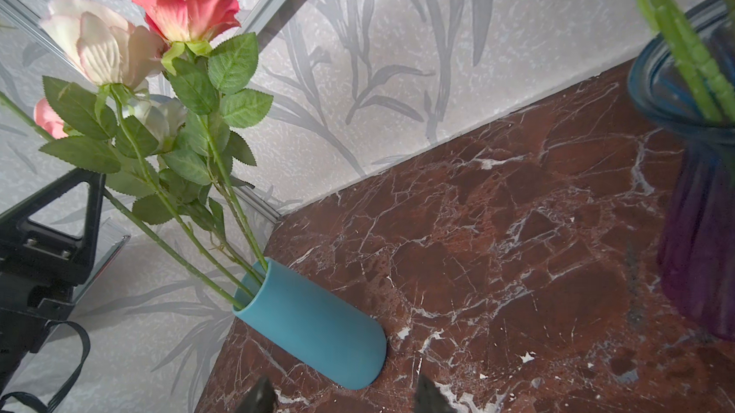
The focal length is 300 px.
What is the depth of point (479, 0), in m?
0.458
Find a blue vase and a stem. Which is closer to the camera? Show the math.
Blue vase: pixel (298, 314), depth ≈ 34.4 cm
Stem: pixel (152, 181), depth ≈ 28.0 cm
Depths: 28.0 < 34.4
Closer: stem
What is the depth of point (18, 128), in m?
0.634
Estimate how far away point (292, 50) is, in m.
0.593
